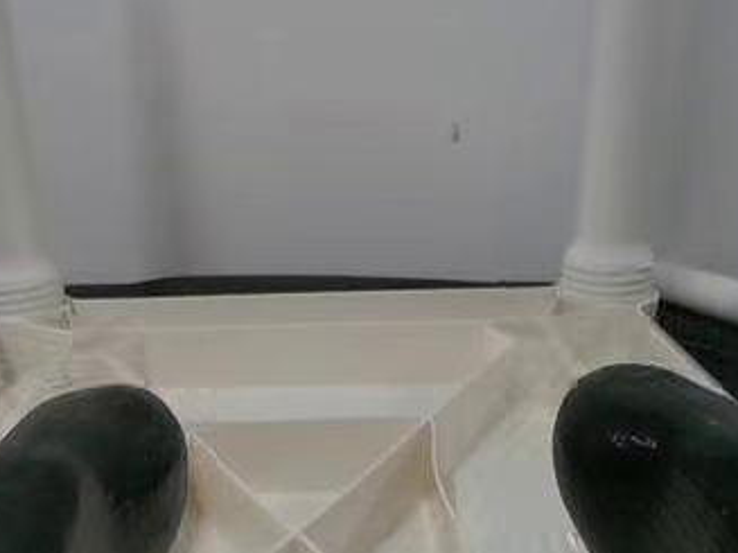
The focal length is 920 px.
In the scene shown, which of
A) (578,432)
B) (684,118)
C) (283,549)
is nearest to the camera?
(578,432)

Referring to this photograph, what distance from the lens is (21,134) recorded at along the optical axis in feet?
1.507

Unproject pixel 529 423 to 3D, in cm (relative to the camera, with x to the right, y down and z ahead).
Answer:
(7.3, 6.7, 42.2)

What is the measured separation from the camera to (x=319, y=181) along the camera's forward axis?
625 mm

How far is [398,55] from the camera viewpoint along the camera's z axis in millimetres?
600

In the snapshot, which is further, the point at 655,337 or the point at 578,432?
the point at 655,337

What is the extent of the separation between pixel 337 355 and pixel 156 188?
0.754 ft

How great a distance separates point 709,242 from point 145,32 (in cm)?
39.2

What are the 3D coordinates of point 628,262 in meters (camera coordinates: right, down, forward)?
(0.139, -0.007, 0.506)

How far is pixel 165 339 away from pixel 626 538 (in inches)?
15.94

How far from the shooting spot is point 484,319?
48.8cm

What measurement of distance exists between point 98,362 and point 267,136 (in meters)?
0.223

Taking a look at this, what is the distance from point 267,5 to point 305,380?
26.4 centimetres

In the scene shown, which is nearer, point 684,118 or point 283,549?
point 283,549

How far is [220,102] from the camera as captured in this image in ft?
2.016

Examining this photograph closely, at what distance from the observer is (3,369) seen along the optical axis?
1.466 feet

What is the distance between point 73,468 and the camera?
7.5cm

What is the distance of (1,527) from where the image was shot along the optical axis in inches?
2.53

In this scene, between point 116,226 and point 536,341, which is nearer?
point 536,341

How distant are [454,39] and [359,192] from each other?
11.4cm

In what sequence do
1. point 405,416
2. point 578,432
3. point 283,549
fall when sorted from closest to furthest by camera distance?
point 578,432 → point 283,549 → point 405,416

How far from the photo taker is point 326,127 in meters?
0.615

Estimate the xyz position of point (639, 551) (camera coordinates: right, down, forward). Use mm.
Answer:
(26, 27, 88)
